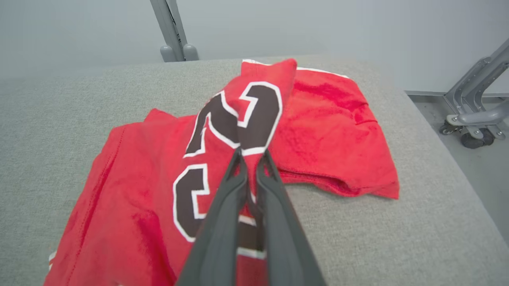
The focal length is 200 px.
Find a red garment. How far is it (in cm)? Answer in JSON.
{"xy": [140, 223], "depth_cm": 14.9}
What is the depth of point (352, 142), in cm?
19.4
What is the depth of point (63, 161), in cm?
21.1
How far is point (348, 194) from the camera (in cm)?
17.7
